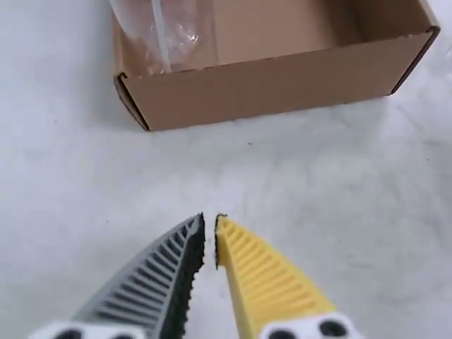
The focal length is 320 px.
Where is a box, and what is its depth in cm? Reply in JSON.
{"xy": [268, 88], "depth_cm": 16.6}
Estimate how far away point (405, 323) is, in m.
0.149
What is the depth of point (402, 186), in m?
0.174
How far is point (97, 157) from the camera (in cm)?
18.5
